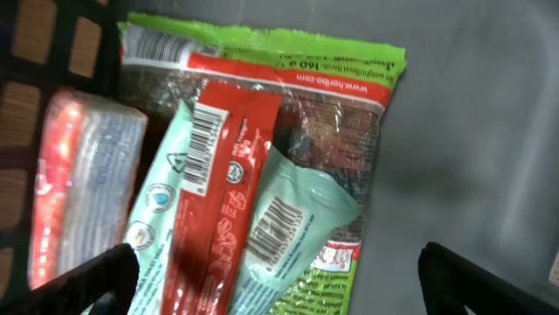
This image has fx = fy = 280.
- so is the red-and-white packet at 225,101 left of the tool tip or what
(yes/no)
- Yes.
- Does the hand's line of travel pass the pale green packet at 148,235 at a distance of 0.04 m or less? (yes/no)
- No.
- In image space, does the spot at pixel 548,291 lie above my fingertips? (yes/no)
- No.
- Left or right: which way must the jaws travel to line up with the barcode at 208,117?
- Left, I think.
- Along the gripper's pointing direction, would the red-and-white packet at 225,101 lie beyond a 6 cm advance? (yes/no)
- No.
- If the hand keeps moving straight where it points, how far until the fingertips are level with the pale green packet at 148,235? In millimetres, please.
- About 20 mm, forward only.
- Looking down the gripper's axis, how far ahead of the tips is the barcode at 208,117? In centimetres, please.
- About 3.1 cm along the axis.
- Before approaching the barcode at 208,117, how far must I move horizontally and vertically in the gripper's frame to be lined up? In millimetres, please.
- The gripper should go 26 mm left and 39 mm up.
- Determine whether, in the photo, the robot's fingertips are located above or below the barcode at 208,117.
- In the photo, the robot's fingertips are below the barcode at 208,117.
